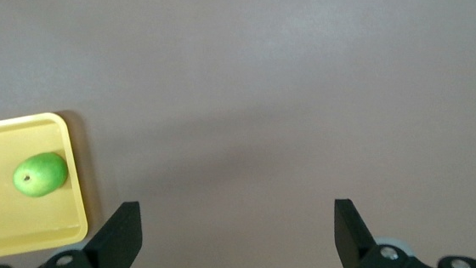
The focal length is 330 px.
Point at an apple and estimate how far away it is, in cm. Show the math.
Position in the image: (39, 174)
Edges: (32, 156), (48, 193)
Apparent size = √((48 - 32)² + (193 - 156)²) = 40 px
Physical size ≈ 7.4 cm
Distance from the camera = focal length × physical size / apparent size = 330 × 7.4 / 40 = 61.0 cm
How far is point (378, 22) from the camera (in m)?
0.619
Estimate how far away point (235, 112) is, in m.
0.641
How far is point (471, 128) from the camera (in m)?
0.626
